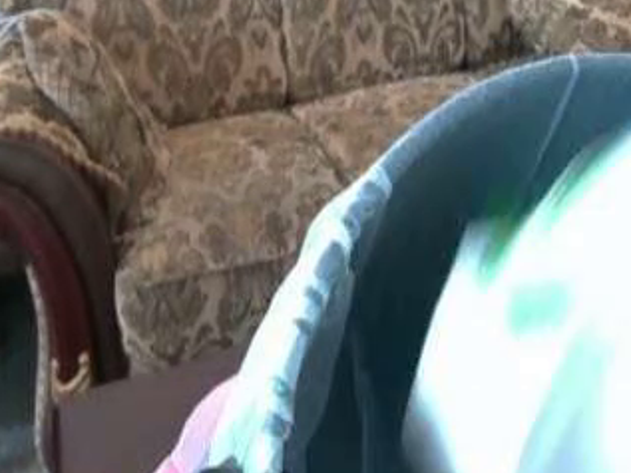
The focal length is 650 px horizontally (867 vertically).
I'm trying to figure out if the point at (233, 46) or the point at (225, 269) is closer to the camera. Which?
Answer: the point at (225, 269)
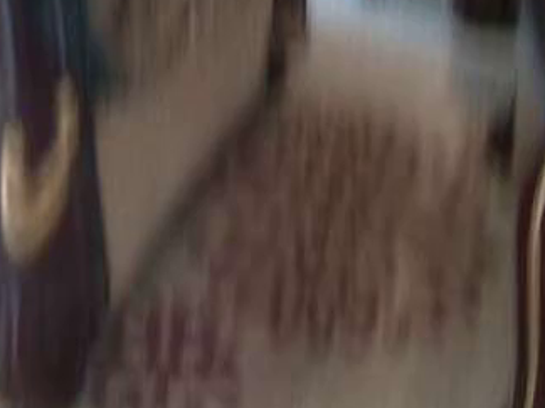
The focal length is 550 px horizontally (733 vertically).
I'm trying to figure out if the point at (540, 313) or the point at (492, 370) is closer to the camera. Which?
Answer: the point at (540, 313)
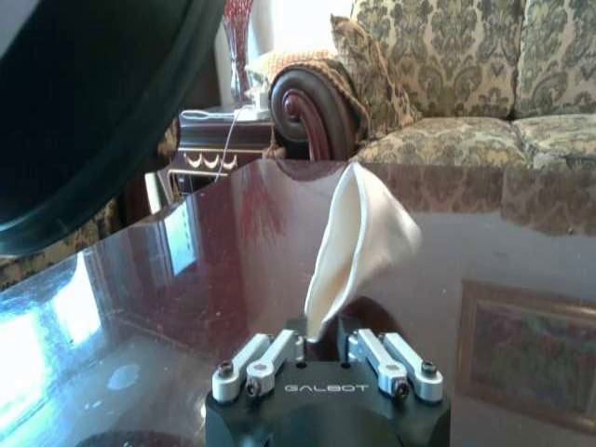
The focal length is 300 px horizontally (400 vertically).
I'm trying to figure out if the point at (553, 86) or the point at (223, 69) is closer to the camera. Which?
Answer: the point at (553, 86)
